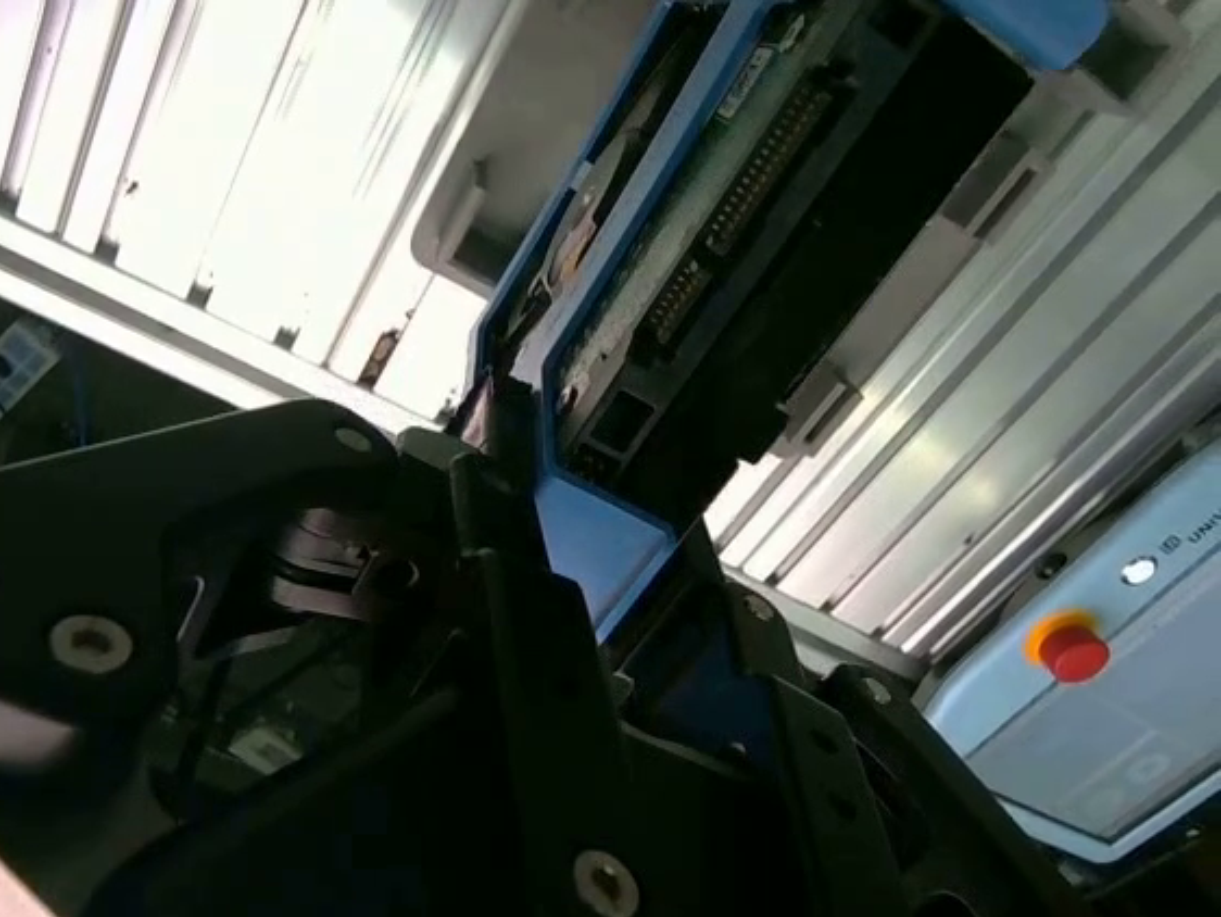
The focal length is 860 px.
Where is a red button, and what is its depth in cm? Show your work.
Position in the image: (1074, 652)
Opposite edges: (1053, 633), (1095, 674)
Span in the image = √((1095 − 1053)² + (674 − 633)²) = 59 px
Physical span ≈ 2.9 cm
Distance from the camera = focal length × physical span ÷ span in the image = 860 × 2.9 ÷ 59 = 42.3 cm
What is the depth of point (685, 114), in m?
0.140
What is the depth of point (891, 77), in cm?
10.4
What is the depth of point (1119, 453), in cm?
43.4
